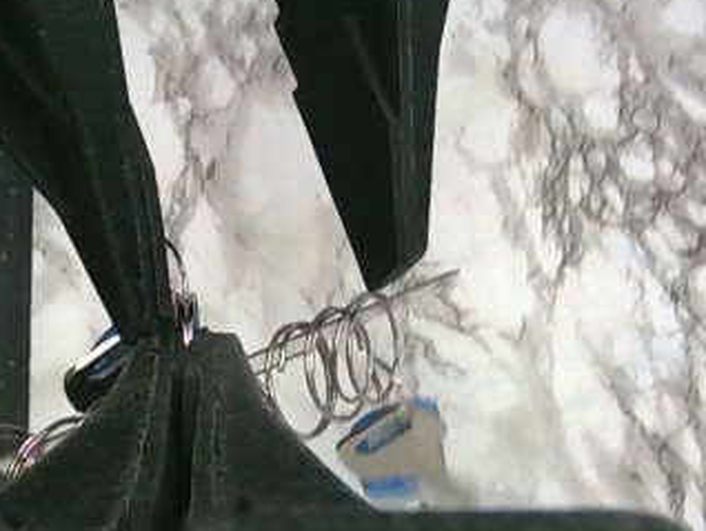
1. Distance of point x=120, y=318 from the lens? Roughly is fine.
14 cm
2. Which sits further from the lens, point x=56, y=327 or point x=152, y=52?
point x=152, y=52
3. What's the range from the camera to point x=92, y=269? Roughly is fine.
14 cm
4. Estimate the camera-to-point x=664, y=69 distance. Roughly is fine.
60 cm
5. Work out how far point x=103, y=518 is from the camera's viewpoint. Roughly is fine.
7 cm
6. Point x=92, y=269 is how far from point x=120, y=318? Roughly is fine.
1 cm
